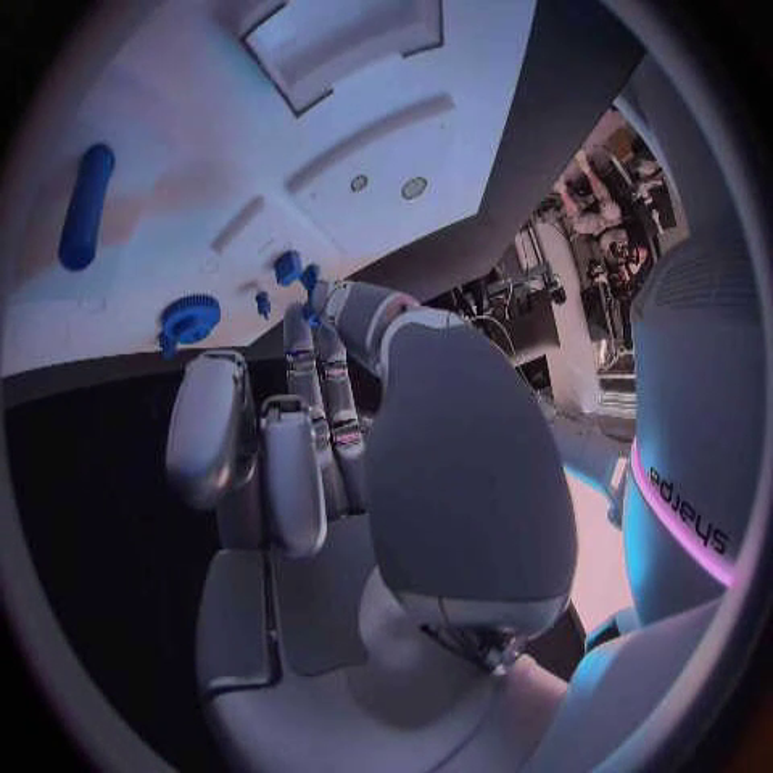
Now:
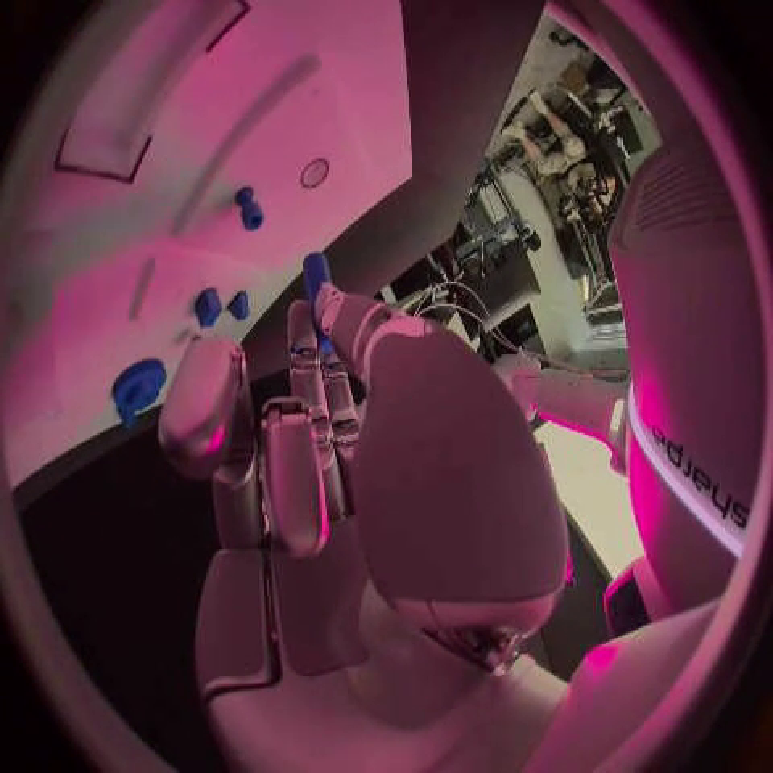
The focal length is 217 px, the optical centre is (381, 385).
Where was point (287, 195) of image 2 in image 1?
[388, 197]
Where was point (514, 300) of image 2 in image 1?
[532, 348]
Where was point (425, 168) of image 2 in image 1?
[488, 208]
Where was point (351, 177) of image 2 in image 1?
[436, 201]
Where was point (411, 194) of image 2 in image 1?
[470, 227]
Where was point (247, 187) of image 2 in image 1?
[363, 176]
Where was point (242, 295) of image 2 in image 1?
[313, 269]
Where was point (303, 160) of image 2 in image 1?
[411, 175]
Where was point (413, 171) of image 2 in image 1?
[479, 209]
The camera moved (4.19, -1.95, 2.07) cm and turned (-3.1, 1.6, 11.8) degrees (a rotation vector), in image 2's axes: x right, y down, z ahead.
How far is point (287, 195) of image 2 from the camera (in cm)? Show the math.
Match in image 1: (388, 197)
Lens distortion: too large to triangulate
Depth by eye ≈ 12.3 cm
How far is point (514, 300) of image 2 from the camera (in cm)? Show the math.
Match in image 1: (532, 348)
Lens distortion: too large to triangulate
Depth by eye ≈ 122.4 cm
